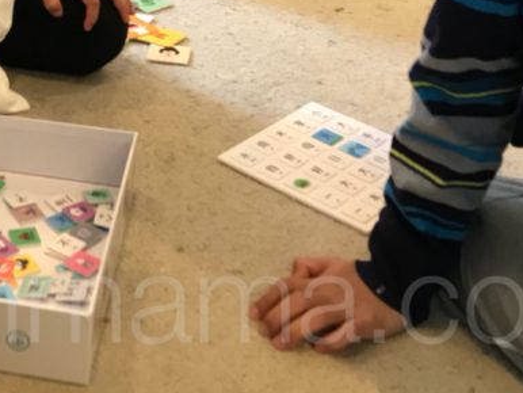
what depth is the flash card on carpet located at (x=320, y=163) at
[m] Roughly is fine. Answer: 1.70m
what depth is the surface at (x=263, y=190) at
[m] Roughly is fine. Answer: 1.66m
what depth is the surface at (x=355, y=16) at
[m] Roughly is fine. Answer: 2.06m
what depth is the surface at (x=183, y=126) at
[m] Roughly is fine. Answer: 1.77m
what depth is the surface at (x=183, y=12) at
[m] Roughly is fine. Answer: 2.05m
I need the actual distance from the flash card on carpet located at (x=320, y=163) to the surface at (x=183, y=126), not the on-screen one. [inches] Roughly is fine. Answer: 7in
